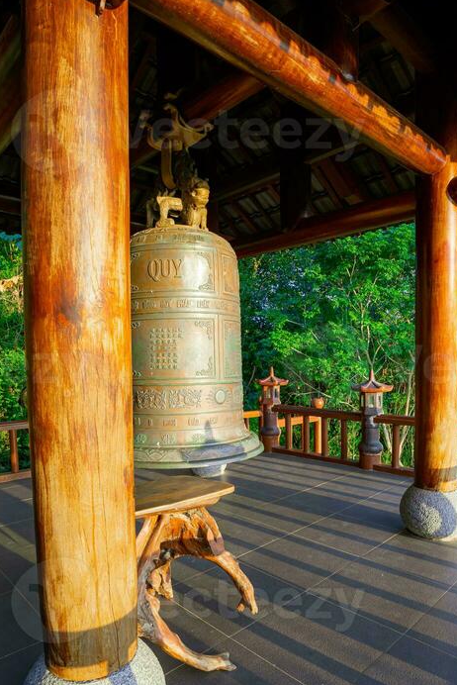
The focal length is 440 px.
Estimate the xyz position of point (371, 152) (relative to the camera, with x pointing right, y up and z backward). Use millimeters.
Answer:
(1616, 2111, -5124)

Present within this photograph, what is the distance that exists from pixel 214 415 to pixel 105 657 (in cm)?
102

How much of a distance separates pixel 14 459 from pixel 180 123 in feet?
17.2

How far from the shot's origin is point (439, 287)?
11.7 feet

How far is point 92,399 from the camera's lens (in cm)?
149

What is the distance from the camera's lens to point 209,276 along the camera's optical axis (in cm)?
213

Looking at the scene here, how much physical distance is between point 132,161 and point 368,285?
9.67m

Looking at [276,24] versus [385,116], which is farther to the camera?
[385,116]

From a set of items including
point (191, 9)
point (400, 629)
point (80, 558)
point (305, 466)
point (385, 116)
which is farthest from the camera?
point (305, 466)

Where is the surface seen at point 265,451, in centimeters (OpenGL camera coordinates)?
(60, -177, -691)

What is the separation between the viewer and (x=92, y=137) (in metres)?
1.53

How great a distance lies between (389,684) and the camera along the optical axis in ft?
6.27

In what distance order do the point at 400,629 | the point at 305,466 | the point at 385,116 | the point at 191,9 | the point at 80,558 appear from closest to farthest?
the point at 80,558 < the point at 191,9 < the point at 400,629 < the point at 385,116 < the point at 305,466

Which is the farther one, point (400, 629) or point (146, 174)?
point (146, 174)

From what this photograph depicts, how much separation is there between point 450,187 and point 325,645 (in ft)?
11.0

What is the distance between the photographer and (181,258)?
208 centimetres

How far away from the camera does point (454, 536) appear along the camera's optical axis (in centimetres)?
345

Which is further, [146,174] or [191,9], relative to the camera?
[146,174]

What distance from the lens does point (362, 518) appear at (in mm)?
4020

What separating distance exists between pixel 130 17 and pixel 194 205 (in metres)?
2.77

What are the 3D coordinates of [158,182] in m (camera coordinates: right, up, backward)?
(-0.37, 0.83, -2.42)

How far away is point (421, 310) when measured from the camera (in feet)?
12.1

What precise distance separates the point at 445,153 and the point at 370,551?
3185mm
